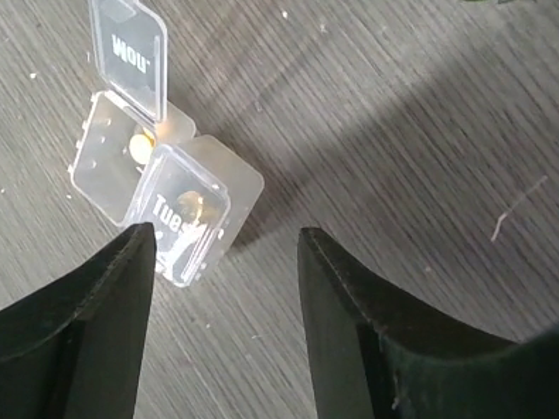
Prompt: Which has the lower depth value, the spot at <36, 225> or the spot at <326, 238>?
Response: the spot at <326, 238>

Prompt: Any idea how far the spot at <394, 152> is from the spot at <120, 29>? A rough figure will do.
Response: 3 inches

Prompt: From the viewpoint of this shot, is the spot at <394, 152> under 2.9 inches away?
Response: no

